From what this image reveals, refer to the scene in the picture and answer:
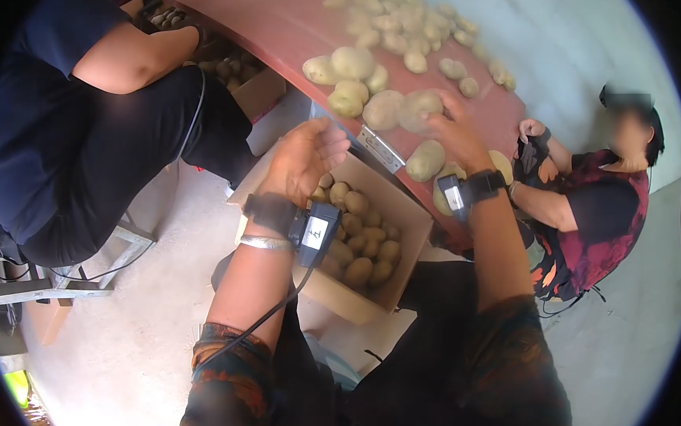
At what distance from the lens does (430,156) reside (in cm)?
38.2

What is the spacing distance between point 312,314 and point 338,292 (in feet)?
0.83

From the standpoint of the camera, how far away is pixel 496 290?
24.6cm

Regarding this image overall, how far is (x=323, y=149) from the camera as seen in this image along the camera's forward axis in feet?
1.07

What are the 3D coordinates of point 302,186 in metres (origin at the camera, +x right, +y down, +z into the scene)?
(-0.042, -0.030, 0.262)

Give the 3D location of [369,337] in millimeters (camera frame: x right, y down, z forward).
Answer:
(98, 414, 724)

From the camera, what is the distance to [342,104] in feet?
1.21

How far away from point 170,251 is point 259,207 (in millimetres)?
624

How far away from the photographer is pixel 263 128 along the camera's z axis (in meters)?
0.84

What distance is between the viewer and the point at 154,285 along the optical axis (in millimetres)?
577

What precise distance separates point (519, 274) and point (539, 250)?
1.149 ft

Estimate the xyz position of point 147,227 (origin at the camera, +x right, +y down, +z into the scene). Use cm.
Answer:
(-65.4, 4.5, 62.4)

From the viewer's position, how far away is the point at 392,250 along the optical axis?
0.65 m

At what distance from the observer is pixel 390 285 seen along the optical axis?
1.822ft

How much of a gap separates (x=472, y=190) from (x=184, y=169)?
33.35 inches

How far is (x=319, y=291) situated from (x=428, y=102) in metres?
0.43

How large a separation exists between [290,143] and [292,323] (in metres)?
0.25

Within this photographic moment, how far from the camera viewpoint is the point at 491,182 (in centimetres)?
26.4
